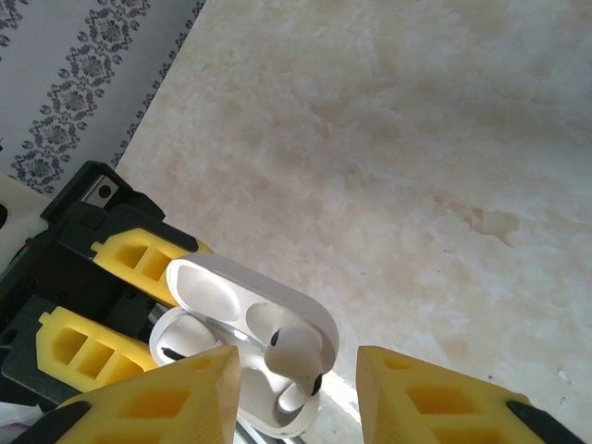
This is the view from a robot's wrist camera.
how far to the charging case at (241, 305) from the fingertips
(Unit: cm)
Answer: 2.5 centimetres
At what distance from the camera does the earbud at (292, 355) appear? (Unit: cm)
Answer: 9.9 centimetres
